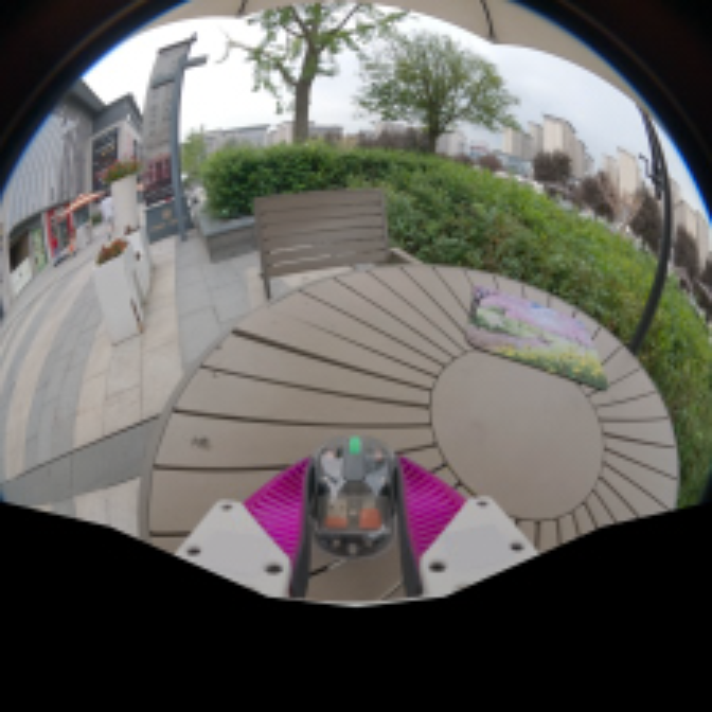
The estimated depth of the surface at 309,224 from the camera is 0.903 metres.
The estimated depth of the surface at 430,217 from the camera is 2.241 metres.
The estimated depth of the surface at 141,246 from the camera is 2.130 metres.
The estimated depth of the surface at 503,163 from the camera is 3.931 metres.
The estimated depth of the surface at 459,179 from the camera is 2.453 metres.
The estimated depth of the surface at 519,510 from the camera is 0.188 metres.
